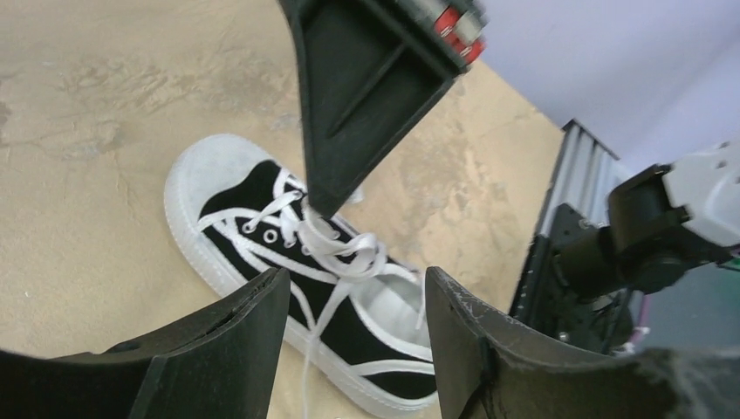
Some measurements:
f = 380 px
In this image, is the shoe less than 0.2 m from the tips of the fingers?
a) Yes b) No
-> a)
